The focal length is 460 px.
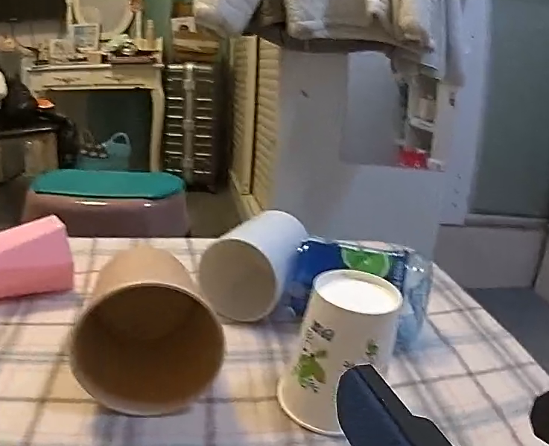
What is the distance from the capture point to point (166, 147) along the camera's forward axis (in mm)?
2407

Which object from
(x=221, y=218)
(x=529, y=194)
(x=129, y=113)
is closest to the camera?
(x=529, y=194)

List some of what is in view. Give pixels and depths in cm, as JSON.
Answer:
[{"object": "white cup", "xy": [251, 263], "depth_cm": 35.5}, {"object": "blue plastic bottle", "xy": [417, 303], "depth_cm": 34.4}, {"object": "stool", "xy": [109, 204], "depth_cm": 79.4}, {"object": "brown paper cup", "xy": [147, 330], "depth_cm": 31.3}, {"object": "pink cup", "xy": [16, 260], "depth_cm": 33.5}]

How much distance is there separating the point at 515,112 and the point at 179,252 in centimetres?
150.3

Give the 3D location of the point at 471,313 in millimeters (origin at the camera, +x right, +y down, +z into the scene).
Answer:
(201, 84, 421)

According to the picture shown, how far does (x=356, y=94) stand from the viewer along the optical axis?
59.33 inches

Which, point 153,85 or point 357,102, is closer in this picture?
point 357,102

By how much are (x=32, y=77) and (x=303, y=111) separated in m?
1.673

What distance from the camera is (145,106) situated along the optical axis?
2.409m

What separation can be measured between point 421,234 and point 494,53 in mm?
699

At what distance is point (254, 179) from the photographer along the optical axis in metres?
2.130

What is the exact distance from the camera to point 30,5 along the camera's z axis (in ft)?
7.545

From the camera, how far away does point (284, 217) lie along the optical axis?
16.49 inches

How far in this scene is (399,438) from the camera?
8.4cm

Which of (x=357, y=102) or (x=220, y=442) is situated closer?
(x=220, y=442)

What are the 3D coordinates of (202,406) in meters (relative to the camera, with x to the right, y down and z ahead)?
(-0.041, 0.114, 0.269)

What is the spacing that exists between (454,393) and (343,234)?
1.171 m

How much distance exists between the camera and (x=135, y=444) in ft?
0.747
